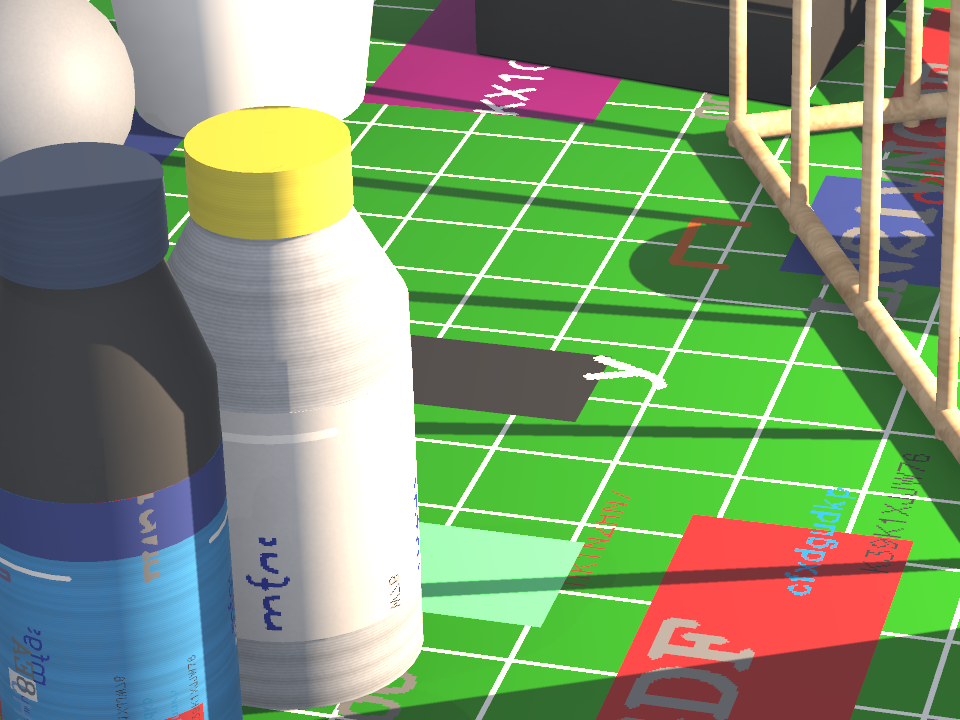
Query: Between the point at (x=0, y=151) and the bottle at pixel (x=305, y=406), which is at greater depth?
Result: the point at (x=0, y=151)
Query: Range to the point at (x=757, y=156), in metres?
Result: 0.841 m
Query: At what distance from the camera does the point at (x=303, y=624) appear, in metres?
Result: 0.630 m
